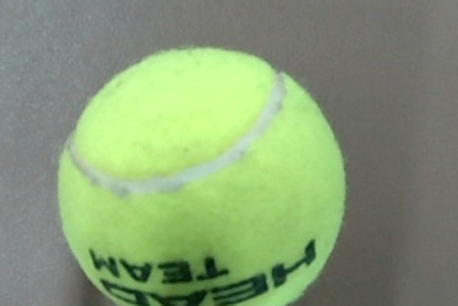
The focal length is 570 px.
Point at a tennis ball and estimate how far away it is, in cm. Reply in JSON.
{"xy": [202, 167], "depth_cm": 10.8}
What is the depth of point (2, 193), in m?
0.16
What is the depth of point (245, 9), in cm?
16.2
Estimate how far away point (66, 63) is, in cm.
15.9
